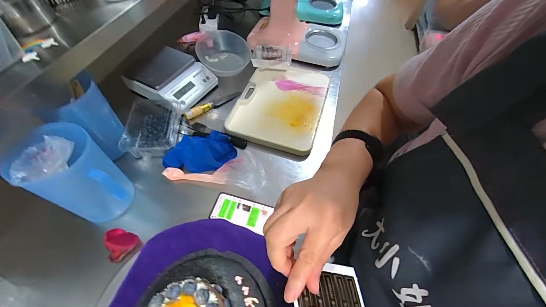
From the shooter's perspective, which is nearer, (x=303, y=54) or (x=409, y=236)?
(x=409, y=236)

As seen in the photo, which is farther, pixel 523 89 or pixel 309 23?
pixel 309 23

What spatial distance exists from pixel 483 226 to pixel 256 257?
30.1 centimetres

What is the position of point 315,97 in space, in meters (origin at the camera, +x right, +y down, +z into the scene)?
(0.143, -0.188, 0.783)

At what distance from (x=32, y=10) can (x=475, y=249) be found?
2.480 feet

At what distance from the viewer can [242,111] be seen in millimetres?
731

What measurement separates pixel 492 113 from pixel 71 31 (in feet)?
2.562

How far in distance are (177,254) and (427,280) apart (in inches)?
13.46

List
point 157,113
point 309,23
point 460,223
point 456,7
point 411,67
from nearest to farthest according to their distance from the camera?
point 460,223 < point 411,67 < point 456,7 < point 157,113 < point 309,23

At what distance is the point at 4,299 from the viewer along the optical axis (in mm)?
380

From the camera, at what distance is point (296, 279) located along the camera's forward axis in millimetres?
202

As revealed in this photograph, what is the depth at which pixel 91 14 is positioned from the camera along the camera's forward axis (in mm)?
551

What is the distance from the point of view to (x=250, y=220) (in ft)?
1.762

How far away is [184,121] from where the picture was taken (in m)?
0.725

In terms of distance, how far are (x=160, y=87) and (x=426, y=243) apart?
2.452 feet

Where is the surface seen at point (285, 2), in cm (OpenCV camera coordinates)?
(4.9, -59.0, 90.5)

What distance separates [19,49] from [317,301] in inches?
23.52

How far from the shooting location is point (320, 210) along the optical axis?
0.206 m

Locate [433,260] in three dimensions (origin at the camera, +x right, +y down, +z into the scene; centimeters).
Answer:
(14.0, 9.3, 20.2)

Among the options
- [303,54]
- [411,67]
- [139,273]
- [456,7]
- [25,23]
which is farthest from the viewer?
[303,54]

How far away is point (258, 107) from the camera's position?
2.440 feet

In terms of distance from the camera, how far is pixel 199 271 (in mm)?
348

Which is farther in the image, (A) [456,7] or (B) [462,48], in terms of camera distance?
(A) [456,7]
